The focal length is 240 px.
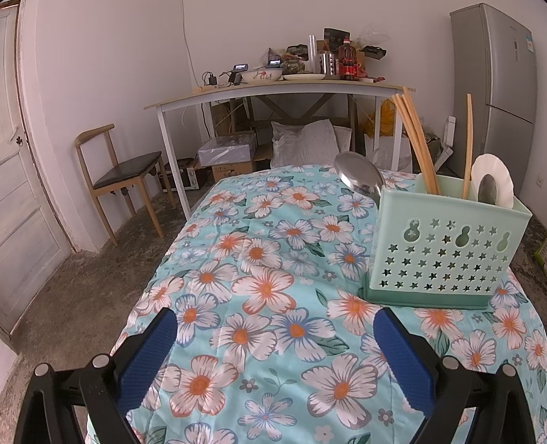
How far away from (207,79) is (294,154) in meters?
0.809

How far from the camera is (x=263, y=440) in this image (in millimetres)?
137

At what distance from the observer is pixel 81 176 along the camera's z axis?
1.045m

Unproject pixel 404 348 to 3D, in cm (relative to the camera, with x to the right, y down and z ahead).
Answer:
(4.9, 4.6, 7.2)

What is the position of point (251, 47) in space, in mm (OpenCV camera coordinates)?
(-183, -1522, 1718)

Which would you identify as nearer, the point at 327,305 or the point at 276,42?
the point at 327,305

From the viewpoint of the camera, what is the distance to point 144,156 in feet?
4.226

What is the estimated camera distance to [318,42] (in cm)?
154.3

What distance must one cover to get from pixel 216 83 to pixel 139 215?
1027mm

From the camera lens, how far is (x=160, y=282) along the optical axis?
30.5 centimetres

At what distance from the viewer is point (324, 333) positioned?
0.224 meters

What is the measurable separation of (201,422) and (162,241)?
1203mm

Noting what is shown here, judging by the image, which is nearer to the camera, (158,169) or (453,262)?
(453,262)

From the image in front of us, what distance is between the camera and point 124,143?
1.350 metres

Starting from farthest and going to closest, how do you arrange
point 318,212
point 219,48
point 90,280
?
point 219,48 > point 90,280 > point 318,212

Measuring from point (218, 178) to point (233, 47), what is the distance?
139.6 cm

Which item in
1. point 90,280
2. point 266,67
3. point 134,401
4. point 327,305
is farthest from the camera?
point 266,67

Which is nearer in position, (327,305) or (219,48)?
(327,305)

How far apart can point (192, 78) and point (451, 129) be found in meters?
2.364

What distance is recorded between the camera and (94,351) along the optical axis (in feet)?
2.216

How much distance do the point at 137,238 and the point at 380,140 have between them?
5.516 ft

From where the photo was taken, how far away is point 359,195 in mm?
430

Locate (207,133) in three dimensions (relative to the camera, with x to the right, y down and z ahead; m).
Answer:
(-0.623, -0.857, 2.164)
